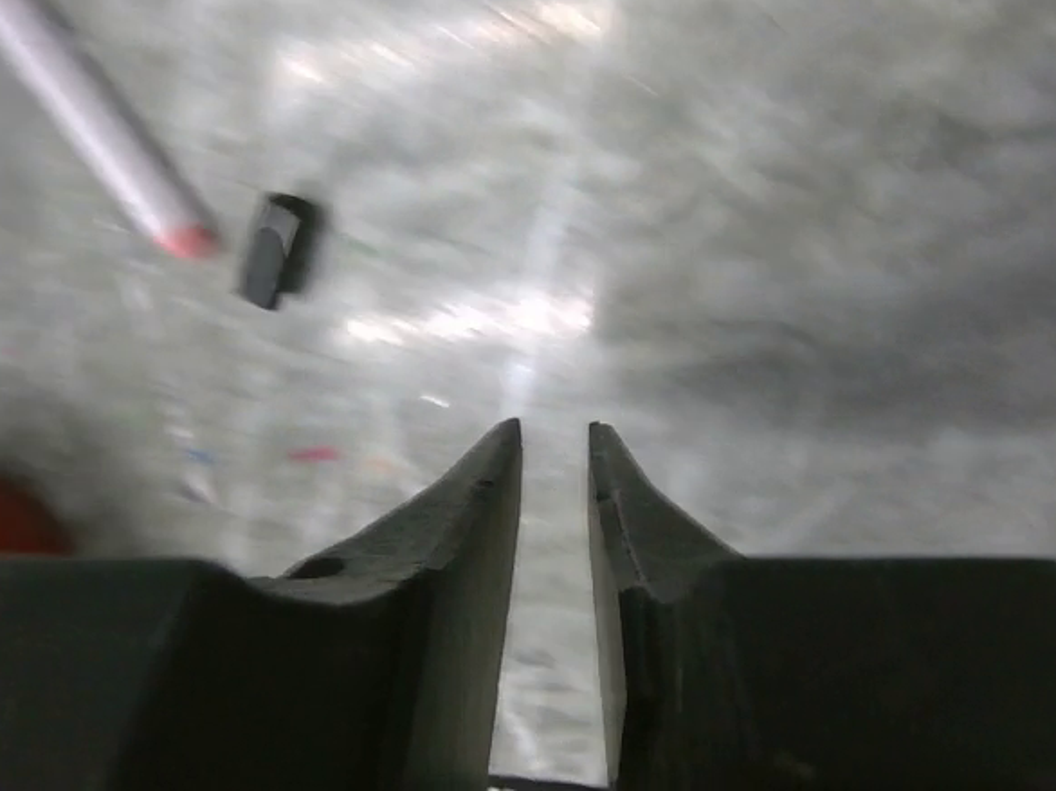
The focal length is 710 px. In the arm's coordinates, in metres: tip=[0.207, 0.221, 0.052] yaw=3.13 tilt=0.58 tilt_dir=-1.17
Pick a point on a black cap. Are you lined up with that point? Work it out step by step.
Black cap: pixel (276, 251)
Spot straight below the gripper: (600, 370)
Offset right in the image ≈ -0.089 m
Offset up in the image ≈ 0.028 m
Image right, in the arm's axes = (cos(yaw), sin(yaw)) = (cos(3.13), sin(3.13)) = (-1.000, 0.012)
Image up, in the arm's axes = (-sin(yaw), cos(yaw)) = (-0.012, -1.000)
Move = offset right × image right + offset up × image up = -0.089 × (-1.000, 0.012) + 0.028 × (-0.012, -1.000) = (0.089, -0.029) m
Target = tip + move = (0.207, 0.221) + (0.089, -0.029) = (0.296, 0.192) m
Length of the move = √(0.089² + (-0.029)²) = 0.094 m
Lined up (within 0.02 m)? 0.094 ≥ 0.02, so no
